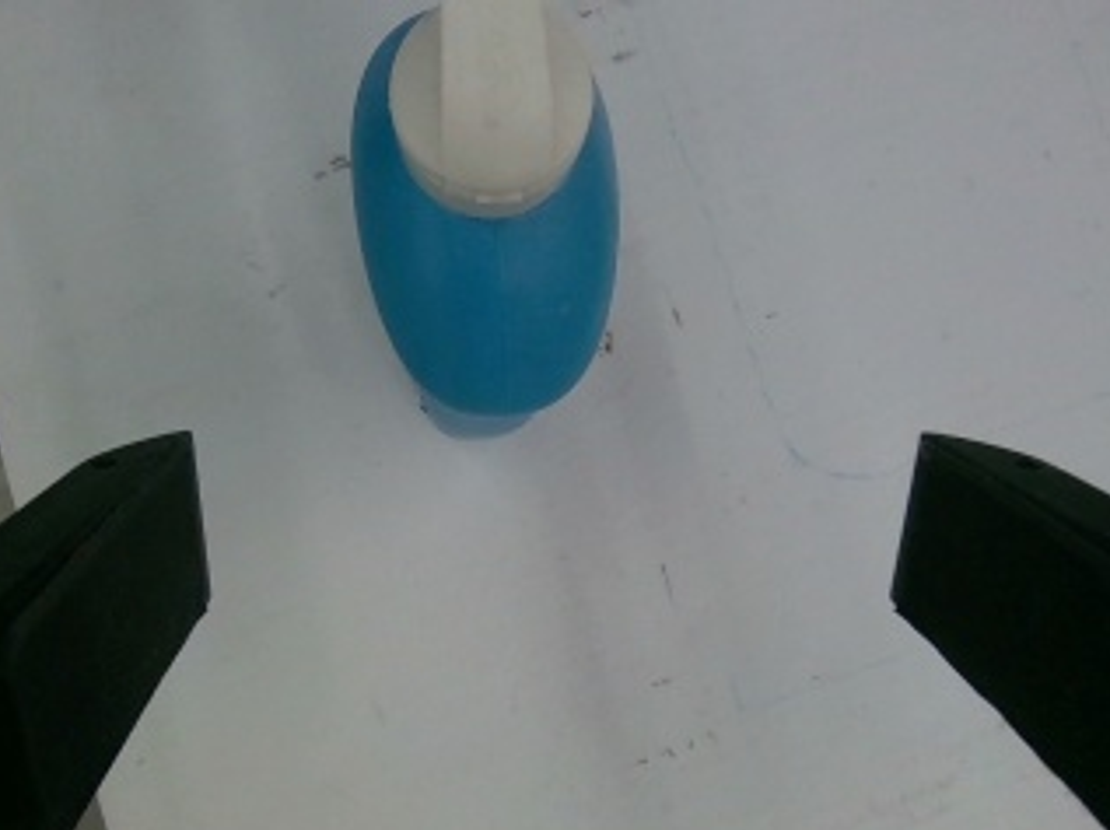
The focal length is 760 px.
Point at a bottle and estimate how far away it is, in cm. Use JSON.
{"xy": [481, 141], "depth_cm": 11.6}
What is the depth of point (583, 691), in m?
0.299
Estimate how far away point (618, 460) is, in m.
0.305
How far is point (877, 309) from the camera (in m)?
0.312
